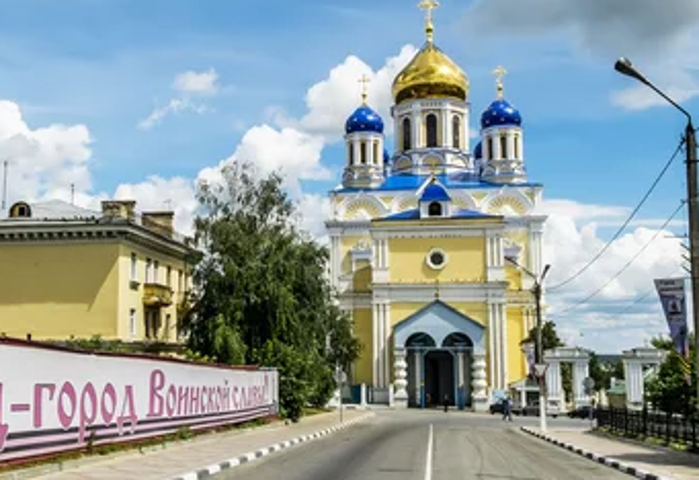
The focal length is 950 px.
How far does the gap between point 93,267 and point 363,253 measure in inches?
1471

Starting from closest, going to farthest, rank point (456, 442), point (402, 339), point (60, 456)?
point (60, 456) → point (456, 442) → point (402, 339)

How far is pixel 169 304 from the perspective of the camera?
45.6 meters

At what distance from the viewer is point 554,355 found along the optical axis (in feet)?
223

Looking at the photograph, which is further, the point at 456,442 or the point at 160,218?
the point at 160,218

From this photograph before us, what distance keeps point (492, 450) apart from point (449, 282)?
4179 centimetres

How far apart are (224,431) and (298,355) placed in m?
12.8

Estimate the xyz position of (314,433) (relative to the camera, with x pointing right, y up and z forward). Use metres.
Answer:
(-1.23, -6.65, 32.86)

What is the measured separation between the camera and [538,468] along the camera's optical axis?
2074 centimetres

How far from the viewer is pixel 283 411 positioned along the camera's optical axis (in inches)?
1574

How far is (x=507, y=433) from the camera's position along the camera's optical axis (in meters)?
38.3

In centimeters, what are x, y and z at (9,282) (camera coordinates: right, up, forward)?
(-1538, -193, 4175)

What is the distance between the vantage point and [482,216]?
225 ft

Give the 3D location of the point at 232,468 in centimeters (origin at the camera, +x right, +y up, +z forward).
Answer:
(-232, -452, 1879)

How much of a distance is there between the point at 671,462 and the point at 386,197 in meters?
57.1

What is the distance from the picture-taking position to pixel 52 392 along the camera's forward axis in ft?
52.4

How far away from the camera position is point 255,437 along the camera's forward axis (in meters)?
27.9

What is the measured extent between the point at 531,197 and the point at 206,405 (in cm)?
5633

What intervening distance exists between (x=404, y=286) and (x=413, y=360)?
521cm

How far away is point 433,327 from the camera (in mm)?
65266

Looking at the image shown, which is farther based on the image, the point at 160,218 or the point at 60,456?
the point at 160,218

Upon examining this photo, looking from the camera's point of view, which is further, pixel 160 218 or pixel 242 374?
pixel 160 218

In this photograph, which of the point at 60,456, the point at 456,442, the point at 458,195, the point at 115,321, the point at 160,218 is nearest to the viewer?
the point at 60,456
